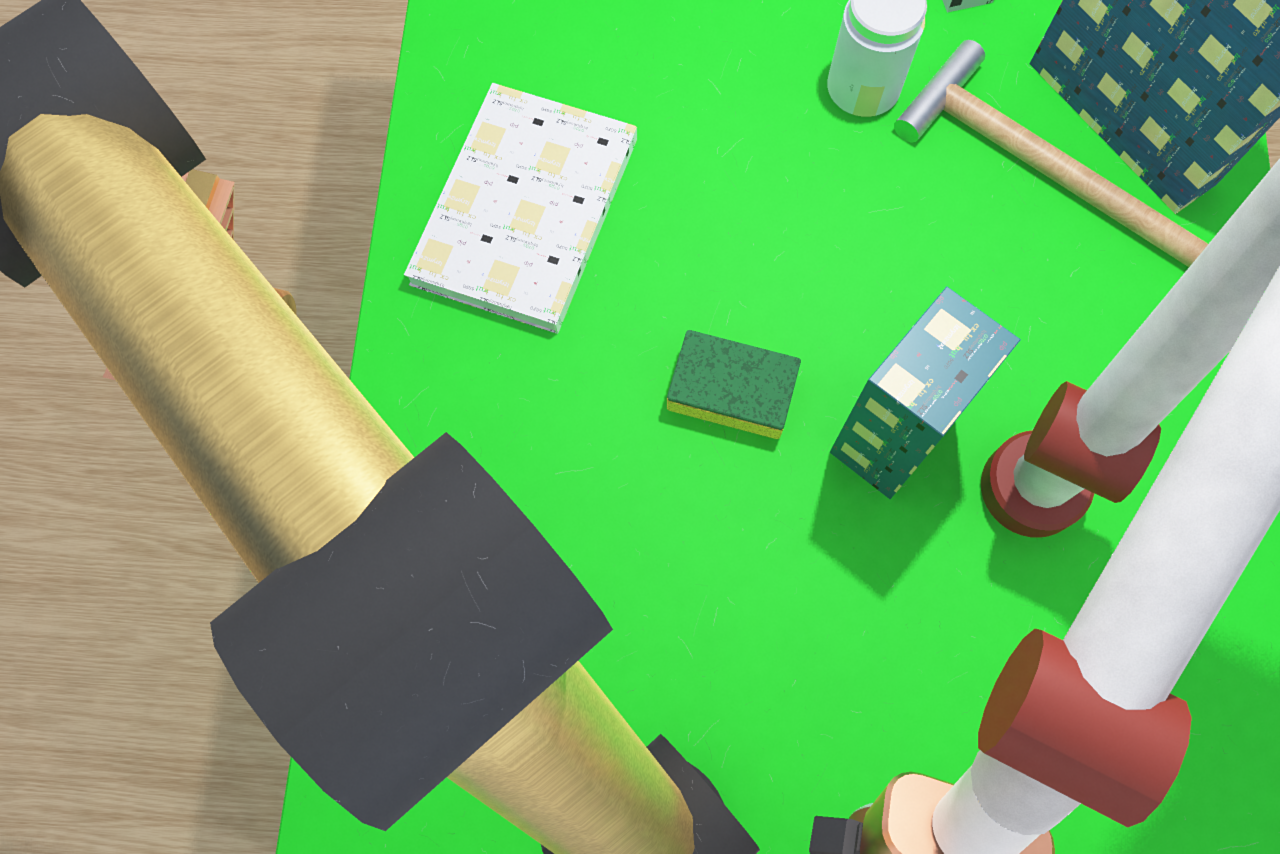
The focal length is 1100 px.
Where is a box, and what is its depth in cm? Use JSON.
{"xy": [921, 391], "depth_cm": 75.7}
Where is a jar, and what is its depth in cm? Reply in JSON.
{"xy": [874, 54], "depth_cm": 93.7}
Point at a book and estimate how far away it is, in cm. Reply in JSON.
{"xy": [523, 207], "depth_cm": 97.9}
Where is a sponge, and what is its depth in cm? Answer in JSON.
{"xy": [733, 384], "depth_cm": 91.5}
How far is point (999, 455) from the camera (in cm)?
89.1
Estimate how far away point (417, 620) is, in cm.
32.9
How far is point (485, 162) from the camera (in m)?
0.994
